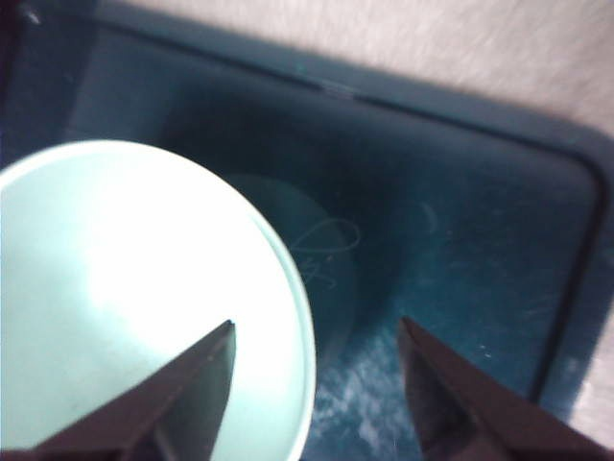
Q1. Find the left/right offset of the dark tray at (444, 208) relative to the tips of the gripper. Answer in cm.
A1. Right 5cm

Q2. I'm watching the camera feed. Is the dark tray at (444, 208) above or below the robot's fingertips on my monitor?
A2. Above

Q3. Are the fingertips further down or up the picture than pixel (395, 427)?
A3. Up

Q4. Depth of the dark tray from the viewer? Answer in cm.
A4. Roughly 16cm

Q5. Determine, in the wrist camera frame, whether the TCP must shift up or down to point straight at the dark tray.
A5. Up

